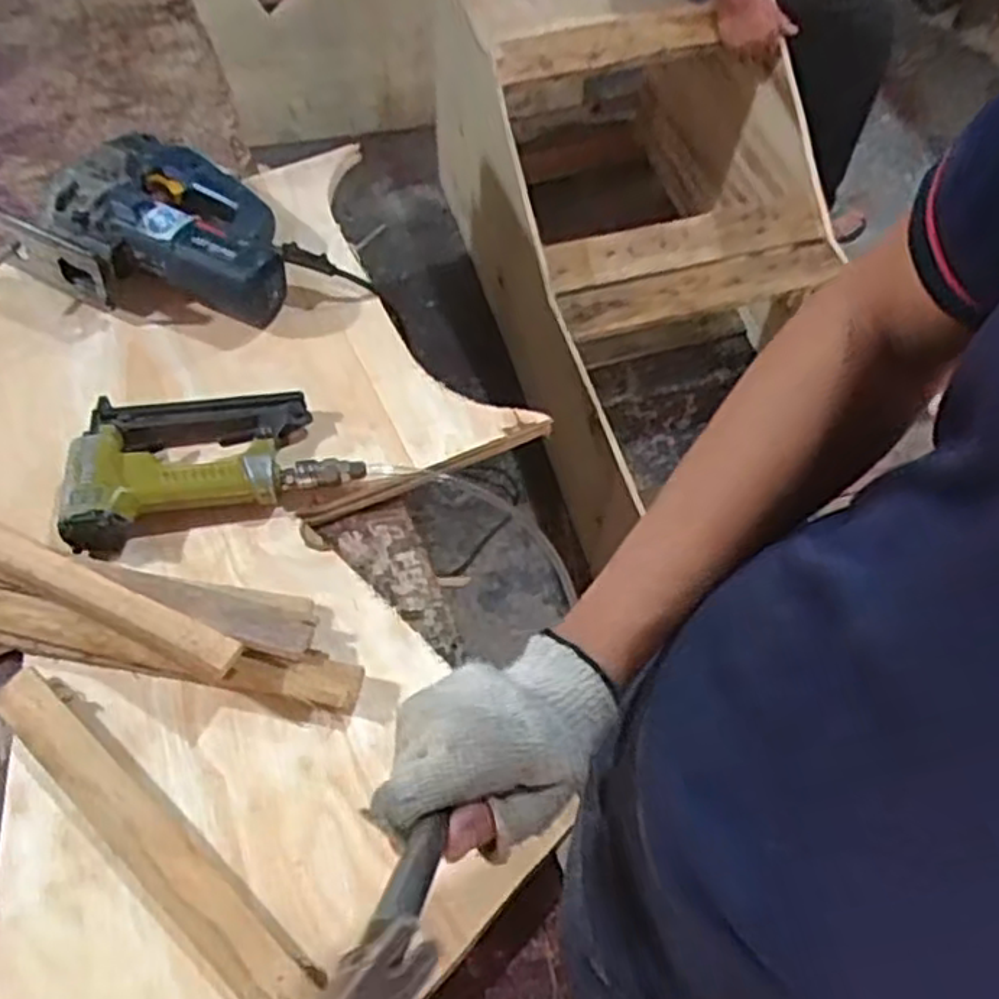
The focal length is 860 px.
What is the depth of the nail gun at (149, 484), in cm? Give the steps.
Opposite edges: (75, 552), (360, 462)
Actual size: about 25.4 cm
Apparent size = sqrt((360 - 75)^2 + (552 - 462)^2) = 299 px
Depth = focal length * actual size / apparent size = 860 * 25.4 / 299 = 73.1 cm
